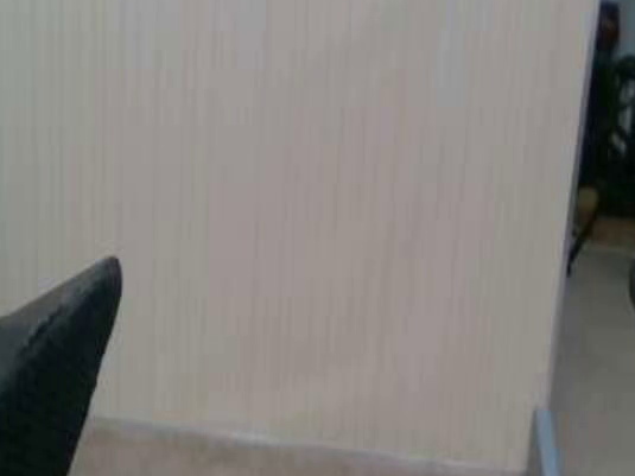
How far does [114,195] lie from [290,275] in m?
0.346

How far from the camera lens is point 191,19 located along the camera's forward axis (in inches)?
41.02

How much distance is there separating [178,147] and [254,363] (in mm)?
338

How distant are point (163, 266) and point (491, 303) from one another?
2.054ft

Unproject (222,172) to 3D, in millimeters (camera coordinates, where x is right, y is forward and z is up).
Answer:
(-174, 1074, 89)

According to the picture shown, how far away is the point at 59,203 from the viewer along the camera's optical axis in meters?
1.091

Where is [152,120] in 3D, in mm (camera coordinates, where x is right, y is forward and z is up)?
(-300, 1066, 160)

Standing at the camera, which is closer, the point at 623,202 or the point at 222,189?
the point at 222,189

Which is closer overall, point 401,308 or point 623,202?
point 401,308

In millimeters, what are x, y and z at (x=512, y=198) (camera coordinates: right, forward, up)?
(360, 1066, 54)

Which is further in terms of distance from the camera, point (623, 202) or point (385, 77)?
point (623, 202)

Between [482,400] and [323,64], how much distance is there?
56.9 centimetres

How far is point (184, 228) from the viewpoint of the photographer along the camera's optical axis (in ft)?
3.575

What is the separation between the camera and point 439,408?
1122 mm

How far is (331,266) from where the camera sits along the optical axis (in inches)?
42.92

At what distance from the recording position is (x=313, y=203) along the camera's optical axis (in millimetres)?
1076

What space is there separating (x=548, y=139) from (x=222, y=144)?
23.41 inches

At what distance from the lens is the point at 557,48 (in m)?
1.030

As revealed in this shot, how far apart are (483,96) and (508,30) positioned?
95 millimetres

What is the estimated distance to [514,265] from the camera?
1082 mm

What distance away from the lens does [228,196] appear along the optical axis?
107.9 centimetres
